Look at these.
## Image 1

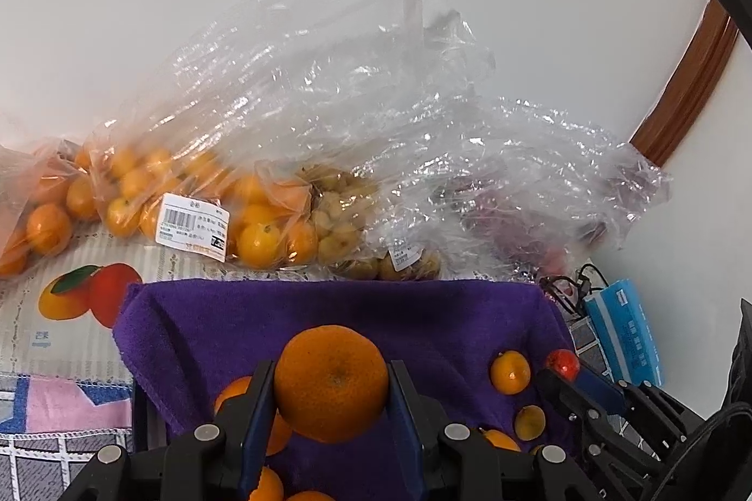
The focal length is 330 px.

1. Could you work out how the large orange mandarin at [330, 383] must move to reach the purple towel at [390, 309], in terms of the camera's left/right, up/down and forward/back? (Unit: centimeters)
4.1 cm to the right, 1.3 cm up, 12.6 cm forward
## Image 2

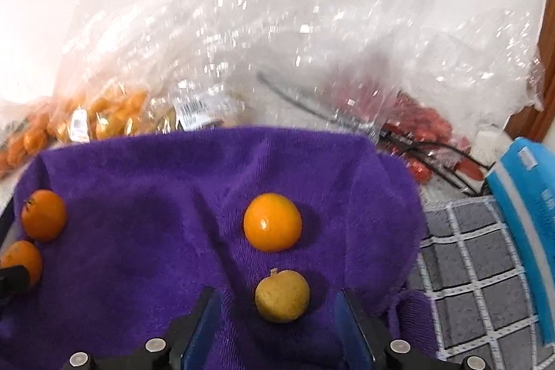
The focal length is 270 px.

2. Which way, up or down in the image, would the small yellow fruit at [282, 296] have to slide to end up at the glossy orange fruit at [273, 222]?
up
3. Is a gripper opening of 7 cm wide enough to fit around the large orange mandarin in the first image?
yes
